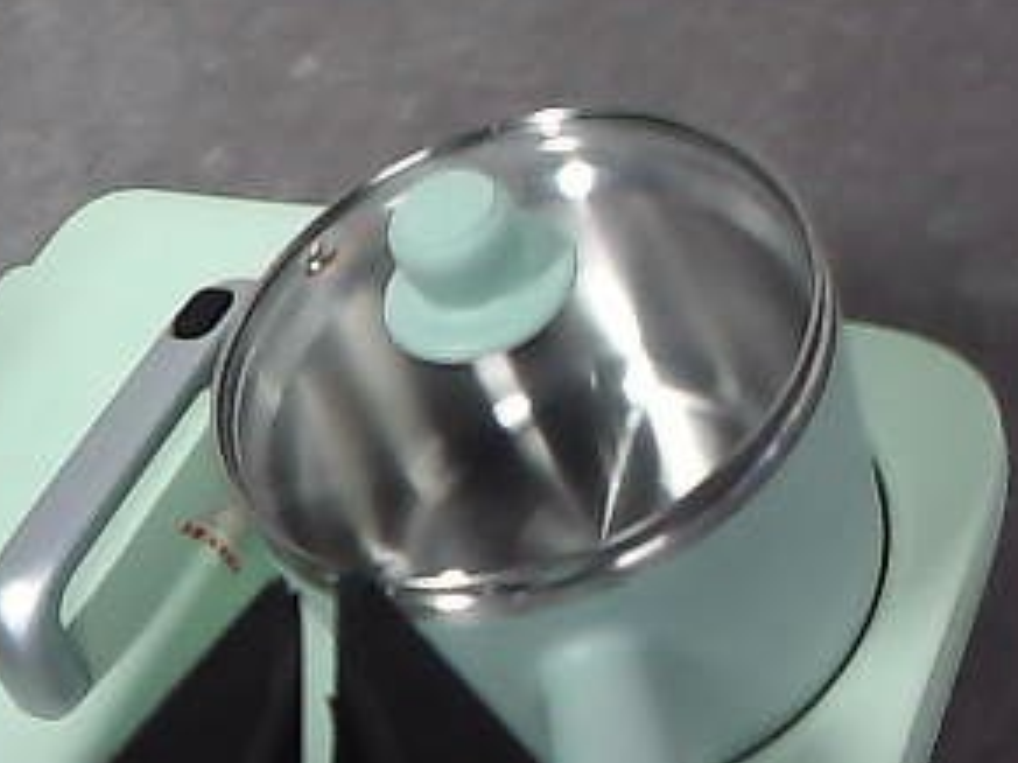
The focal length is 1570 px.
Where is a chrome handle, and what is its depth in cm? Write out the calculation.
Location: (40, 663)
Edge pixels: (13, 694), (161, 335)
Apparent size = sqrt((161 - 13)^2 + (694 - 335)^2) = 388 px
Actual size: about 10.9 cm
Depth = focal length * actual size / apparent size = 1570 * 10.9 / 388 = 44.1 cm
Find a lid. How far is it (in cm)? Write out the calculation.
Location: (582, 362)
Edge pixels: (225, 459), (819, 261)
Apparent size = sqrt((819 - 225)^2 + (459 - 261)^2) = 626 px
Actual size: about 15.3 cm
Depth = focal length * actual size / apparent size = 1570 * 15.3 / 626 = 38.4 cm
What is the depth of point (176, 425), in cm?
46.1
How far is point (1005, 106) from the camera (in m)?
0.581
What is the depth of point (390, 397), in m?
0.421
